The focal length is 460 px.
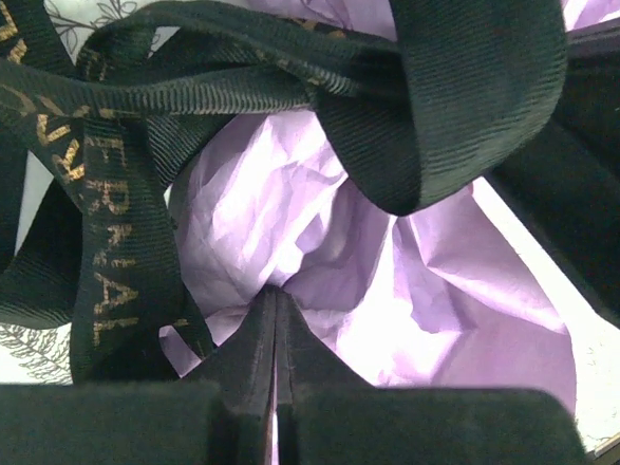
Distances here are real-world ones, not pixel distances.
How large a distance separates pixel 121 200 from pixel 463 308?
4.34 inches

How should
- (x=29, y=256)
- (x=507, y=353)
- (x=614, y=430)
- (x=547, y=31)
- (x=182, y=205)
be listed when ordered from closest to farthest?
1. (x=547, y=31)
2. (x=29, y=256)
3. (x=182, y=205)
4. (x=507, y=353)
5. (x=614, y=430)

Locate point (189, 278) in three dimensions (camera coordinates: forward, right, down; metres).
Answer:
(0.123, -0.033, 0.013)

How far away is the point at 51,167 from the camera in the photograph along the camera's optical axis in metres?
0.089

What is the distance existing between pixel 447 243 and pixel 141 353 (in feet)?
0.310

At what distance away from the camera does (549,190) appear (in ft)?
0.372

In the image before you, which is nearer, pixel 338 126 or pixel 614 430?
pixel 338 126

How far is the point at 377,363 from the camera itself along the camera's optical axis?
0.149 meters

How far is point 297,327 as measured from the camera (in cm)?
10.8

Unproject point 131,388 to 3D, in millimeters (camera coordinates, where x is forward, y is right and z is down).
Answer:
(33, -13, 12)

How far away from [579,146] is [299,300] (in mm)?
80

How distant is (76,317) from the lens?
0.298ft

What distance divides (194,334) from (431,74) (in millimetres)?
80

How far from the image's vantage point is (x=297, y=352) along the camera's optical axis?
9.3cm

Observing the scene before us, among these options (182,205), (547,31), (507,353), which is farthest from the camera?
(507,353)

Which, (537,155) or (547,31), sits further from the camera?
(537,155)

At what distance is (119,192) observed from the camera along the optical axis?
0.289 ft

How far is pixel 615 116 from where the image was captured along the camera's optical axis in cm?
9.6

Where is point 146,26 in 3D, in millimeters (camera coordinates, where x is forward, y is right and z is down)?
(91, -33, -42)

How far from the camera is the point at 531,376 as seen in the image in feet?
0.491

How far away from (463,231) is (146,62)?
4.02 inches

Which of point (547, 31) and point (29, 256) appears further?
point (29, 256)

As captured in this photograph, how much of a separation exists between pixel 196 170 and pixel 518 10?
0.253ft
